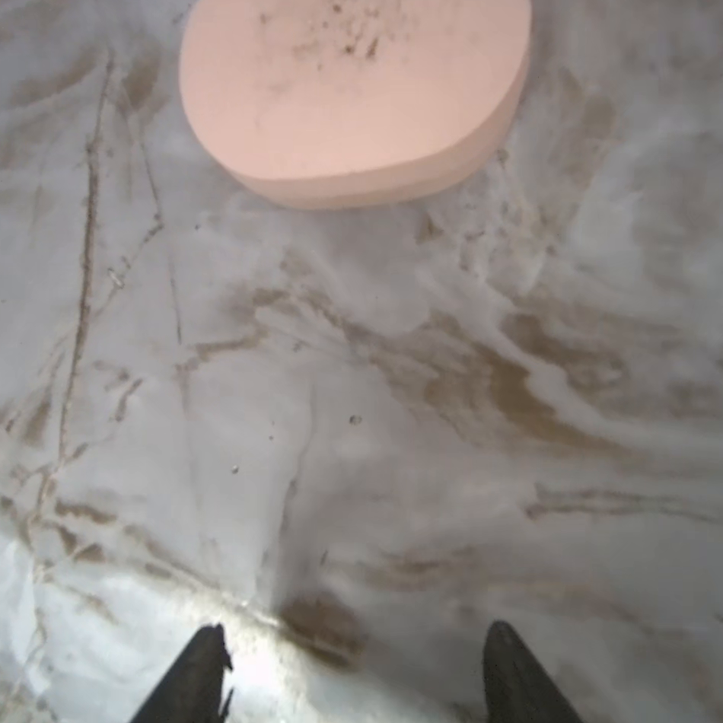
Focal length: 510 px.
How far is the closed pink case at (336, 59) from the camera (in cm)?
8.6
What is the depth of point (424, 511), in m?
0.10
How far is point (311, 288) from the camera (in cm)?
10.9
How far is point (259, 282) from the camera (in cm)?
11.2
